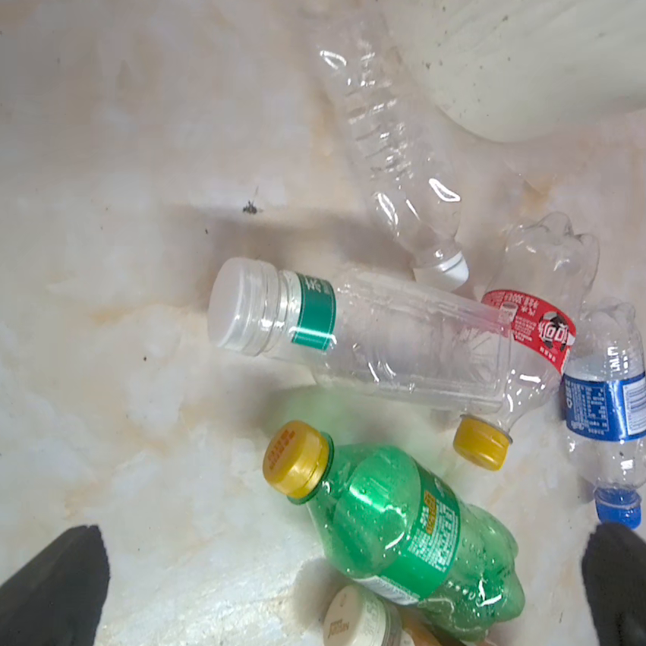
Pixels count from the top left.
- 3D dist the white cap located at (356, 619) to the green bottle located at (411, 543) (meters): 0.06
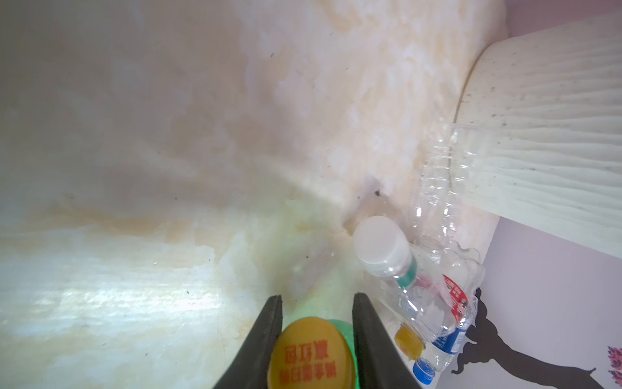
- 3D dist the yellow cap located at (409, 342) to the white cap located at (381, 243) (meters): 0.17
